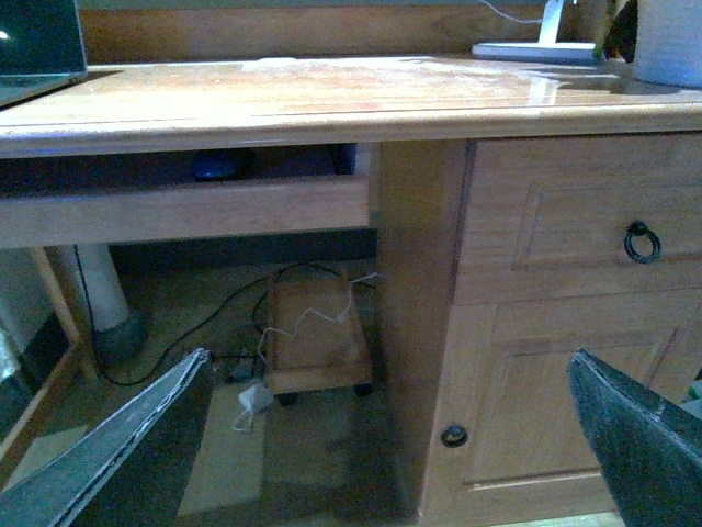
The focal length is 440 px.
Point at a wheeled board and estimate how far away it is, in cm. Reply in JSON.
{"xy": [319, 342], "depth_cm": 109.3}
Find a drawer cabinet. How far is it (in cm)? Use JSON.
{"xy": [570, 220], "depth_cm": 46.1}
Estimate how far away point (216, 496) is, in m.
0.87
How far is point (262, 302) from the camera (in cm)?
142.9
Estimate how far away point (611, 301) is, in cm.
53.2
